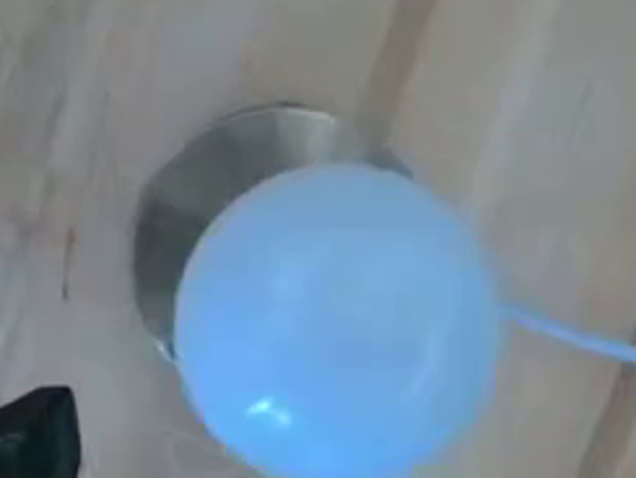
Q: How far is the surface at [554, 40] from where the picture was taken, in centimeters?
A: approx. 29.3 centimeters
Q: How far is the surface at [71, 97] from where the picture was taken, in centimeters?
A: approx. 28.0 centimeters
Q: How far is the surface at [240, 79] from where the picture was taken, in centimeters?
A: approx. 28.5 centimeters
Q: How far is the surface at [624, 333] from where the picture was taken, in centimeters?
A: approx. 30.4 centimeters
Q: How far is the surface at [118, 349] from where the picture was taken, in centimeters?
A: approx. 28.8 centimeters
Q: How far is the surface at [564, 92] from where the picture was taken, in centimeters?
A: approx. 29.5 centimeters
